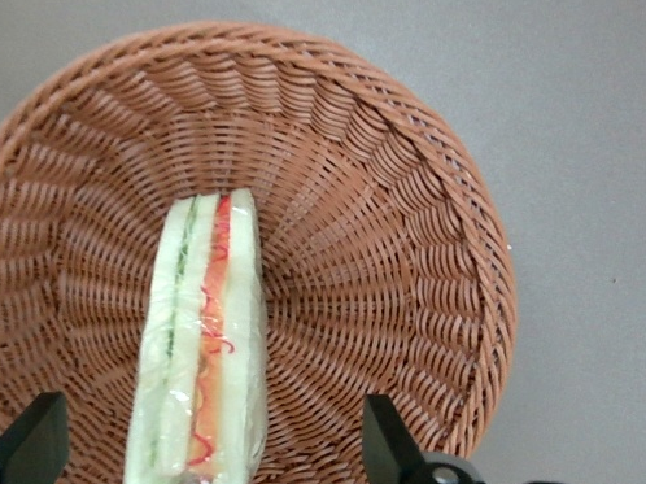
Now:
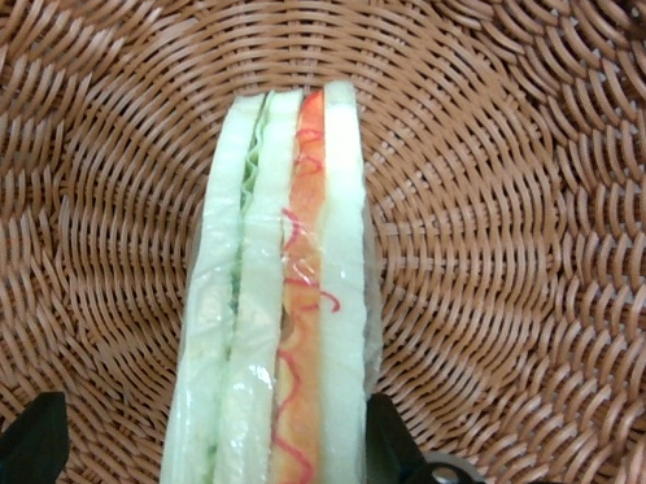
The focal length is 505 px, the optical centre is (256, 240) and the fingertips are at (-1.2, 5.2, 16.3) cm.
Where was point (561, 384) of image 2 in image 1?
[420, 384]
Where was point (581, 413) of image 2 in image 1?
[430, 404]
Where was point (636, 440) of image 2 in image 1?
[456, 421]
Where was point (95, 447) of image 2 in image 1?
[95, 450]
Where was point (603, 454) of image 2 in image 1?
[440, 432]
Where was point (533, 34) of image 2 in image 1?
[371, 148]
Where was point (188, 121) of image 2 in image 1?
[145, 213]
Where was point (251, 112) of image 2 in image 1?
[184, 212]
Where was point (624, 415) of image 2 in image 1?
[451, 404]
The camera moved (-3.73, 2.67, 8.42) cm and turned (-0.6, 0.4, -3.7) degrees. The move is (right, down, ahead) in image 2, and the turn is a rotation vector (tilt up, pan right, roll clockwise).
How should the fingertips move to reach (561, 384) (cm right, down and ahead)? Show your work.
Match in image 1: (420, 384)
Lens distortion: small
Corrected for the turn = (420, 384) rotated by (0.6, -0.4, 3.7) degrees = (406, 388)
Parallax in x = 406 - 561 = -155 px
Pixels from centre = 406 - 256 = 150 px
Depth = (focal length * move right - pixels from centre * move ahead) / parallax = (505 * (-3.73) - 150 * 8.42) / (-155) = (-1883.65 - 1263) / (-155) = -3146.65 / (-155) = 20.3 cm
Right of the camera ~ 12.4 cm
Down from the camera ~ 5.9 cm
Offset = (right, down, depth) - fingertips = (12.4, 5.9, 20.3) - (-1.2, 5.2, 16.3) = (13.6, 0.7, 4.0) cm
Between the fingers? no
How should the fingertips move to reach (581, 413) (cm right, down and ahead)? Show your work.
Match in image 1: (430, 404)
Lens distortion: small
Corrected for the turn = (430, 404) rotated by (0.6, -0.4, 3.7) degrees = (415, 409)
Parallax in x = 415 - 581 = -166 px
Pixels from centre = 415 - 256 = 159 px
Depth = (focal length * move right - pixels from centre * move ahead) / parallax = (505 * (-3.73) - 159 * 8.42) / (-166) = (-1883.65 - 1338.78) / (-166) = -3222.43 / (-166) = 19.4 cm
Right of the camera = (x - centre x) * depth / focal length = (581 - 256) * 19.4 / 505 = 12.5 cm
Down from the camera = (y - centre y) * depth / focal length = (413 - 240) * 19.4 / 505 = 6.6 cm
Offset = (right, down, depth) - fingertips = (12.5, 6.6, 19.4) - (-1.2, 5.2, 16.3) = (13.7, 1.4, 3.1) cm
Between the fingers? no
